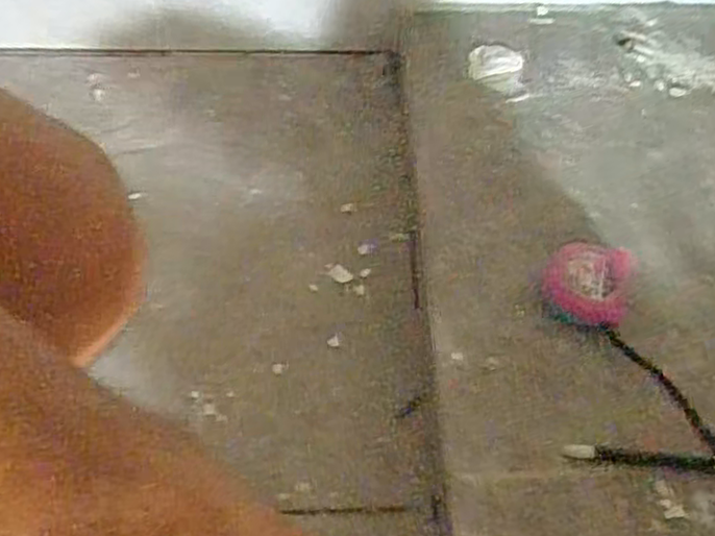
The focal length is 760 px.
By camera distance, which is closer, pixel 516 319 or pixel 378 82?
pixel 516 319

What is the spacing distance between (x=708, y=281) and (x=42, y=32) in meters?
0.713

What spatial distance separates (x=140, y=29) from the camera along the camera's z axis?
0.830 m

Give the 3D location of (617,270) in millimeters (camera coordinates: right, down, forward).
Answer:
(214, 2, 624)

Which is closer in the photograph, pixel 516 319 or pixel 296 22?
pixel 516 319

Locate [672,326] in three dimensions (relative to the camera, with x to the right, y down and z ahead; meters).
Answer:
(0.257, 0.048, 0.618)

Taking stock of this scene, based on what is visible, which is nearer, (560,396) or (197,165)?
(560,396)

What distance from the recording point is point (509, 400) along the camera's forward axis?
0.575 meters

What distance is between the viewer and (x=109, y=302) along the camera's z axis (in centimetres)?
40.7

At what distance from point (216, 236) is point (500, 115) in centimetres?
30.4

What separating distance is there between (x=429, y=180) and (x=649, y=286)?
0.229 m

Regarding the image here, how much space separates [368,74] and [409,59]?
0.154 feet

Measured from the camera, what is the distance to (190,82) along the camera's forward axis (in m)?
0.831

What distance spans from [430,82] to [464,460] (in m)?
0.414

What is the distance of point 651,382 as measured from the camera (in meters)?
0.585

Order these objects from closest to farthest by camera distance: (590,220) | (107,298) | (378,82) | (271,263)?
1. (107,298)
2. (590,220)
3. (271,263)
4. (378,82)

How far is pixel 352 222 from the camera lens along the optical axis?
2.490 ft

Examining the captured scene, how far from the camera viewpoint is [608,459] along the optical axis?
1.830 feet

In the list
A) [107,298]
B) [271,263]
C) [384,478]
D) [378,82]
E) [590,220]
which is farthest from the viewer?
[378,82]

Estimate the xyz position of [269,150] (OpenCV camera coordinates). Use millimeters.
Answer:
(-93, -123, 799)

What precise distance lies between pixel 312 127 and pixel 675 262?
38.6 cm

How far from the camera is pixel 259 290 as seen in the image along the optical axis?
722mm

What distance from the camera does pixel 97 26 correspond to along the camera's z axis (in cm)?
82.6
